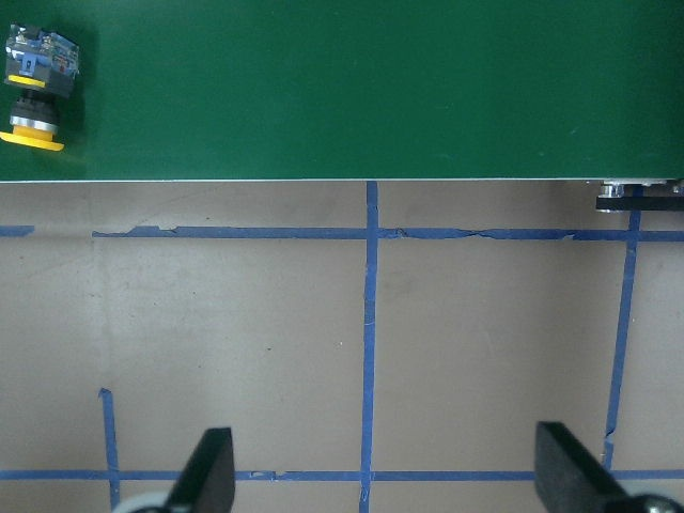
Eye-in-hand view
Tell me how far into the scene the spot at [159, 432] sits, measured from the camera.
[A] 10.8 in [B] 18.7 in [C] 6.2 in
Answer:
[B] 18.7 in
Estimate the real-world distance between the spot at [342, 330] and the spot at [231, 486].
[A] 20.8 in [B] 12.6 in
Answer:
[B] 12.6 in
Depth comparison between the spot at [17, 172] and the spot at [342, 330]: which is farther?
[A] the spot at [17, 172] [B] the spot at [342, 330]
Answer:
[B] the spot at [342, 330]
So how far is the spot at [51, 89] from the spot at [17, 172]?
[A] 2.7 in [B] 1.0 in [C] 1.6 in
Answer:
[A] 2.7 in
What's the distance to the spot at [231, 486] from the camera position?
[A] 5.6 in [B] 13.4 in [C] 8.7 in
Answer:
[A] 5.6 in
